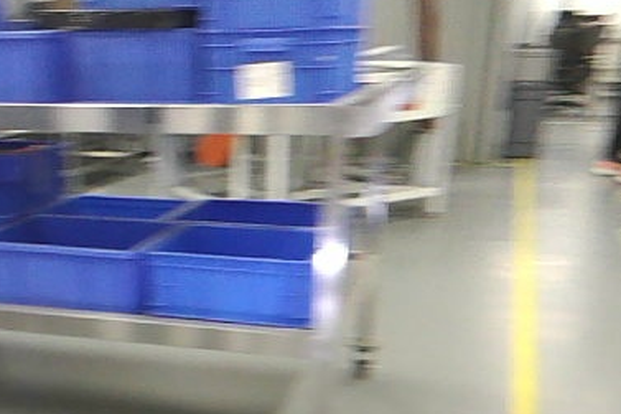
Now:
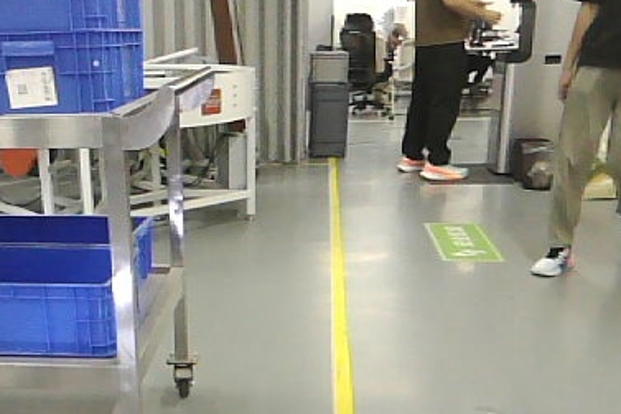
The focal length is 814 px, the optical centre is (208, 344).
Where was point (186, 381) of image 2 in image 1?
[365, 364]
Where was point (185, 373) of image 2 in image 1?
[364, 356]
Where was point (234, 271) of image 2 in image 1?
[416, 265]
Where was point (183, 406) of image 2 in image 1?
[360, 387]
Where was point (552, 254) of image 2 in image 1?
out of view
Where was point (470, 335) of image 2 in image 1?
out of view
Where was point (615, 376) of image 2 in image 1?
out of view
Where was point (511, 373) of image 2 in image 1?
out of view
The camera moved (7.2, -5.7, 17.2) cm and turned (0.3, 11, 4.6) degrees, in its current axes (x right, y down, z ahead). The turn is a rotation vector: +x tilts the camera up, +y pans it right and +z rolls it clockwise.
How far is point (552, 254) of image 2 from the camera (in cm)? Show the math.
Match in image 1: out of view, so can't triangulate
Depth ≈ 360.6 cm
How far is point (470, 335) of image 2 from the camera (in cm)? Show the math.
Match in image 1: out of view, so can't triangulate
Depth ≈ 286.9 cm
